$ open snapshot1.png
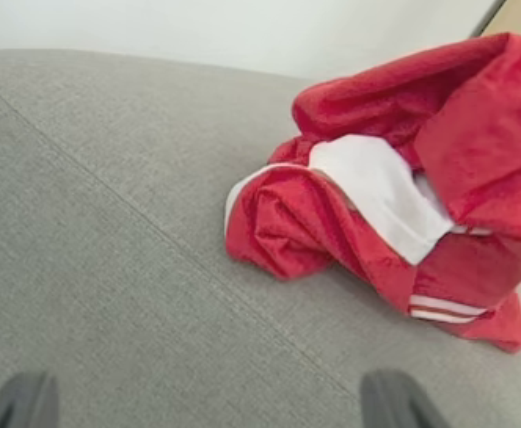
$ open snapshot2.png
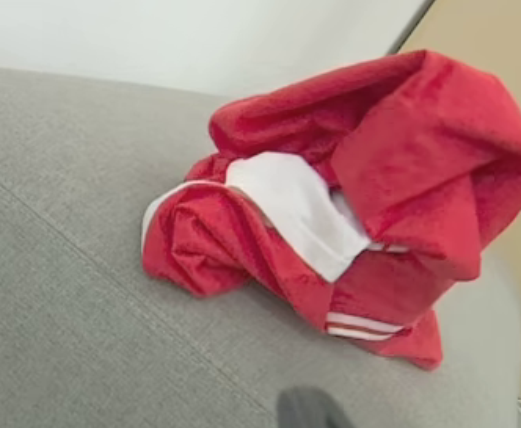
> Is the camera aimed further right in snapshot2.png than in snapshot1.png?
yes
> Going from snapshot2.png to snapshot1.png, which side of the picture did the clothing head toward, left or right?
right
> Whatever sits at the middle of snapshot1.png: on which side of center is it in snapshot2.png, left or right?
left
